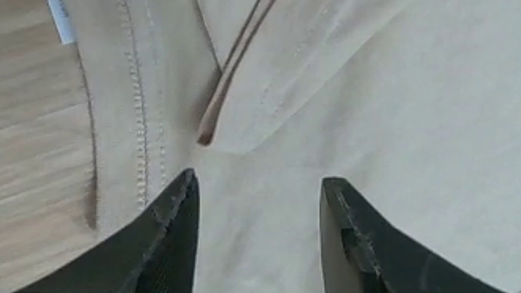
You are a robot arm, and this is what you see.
Which way, right or left, is the correct direction to pan the camera to centre the curved double-stitched hem near (131, 49)? -> left
If the camera turned away from the curved double-stitched hem near (131, 49) by mistake, from which edge of the view would the curved double-stitched hem near (131, 49) leave, right or left? -> left
